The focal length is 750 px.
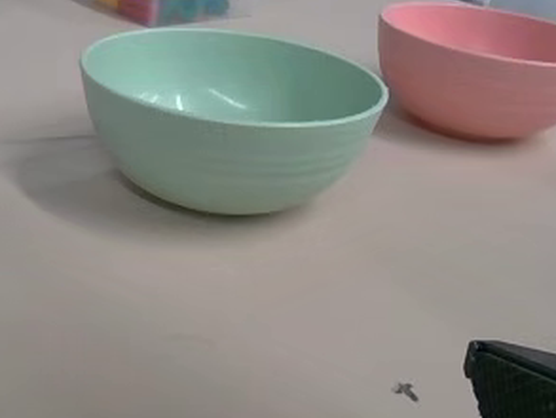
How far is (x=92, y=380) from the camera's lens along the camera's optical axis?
0.729ft

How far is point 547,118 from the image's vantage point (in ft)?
1.496

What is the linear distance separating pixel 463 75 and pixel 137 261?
22.1 centimetres

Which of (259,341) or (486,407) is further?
(259,341)

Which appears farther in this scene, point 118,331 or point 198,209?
point 198,209

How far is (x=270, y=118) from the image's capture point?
39.2cm

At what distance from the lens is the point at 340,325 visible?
0.272 metres

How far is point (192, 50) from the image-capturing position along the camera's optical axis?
1.278ft

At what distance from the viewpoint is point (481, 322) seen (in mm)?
289

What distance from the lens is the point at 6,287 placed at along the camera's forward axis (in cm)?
26.1

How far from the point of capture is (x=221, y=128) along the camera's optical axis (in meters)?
0.281

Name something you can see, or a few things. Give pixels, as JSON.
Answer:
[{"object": "green bowl", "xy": [236, 114]}]

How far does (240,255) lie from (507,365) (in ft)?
0.705

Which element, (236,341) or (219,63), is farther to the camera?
(219,63)

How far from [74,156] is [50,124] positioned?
4.5 centimetres

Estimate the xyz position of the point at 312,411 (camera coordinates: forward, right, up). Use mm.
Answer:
(227, 10, -61)

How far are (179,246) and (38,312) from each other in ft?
0.239

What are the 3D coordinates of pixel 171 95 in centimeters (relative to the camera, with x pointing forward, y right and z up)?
(39.1, -5.4, 5.7)
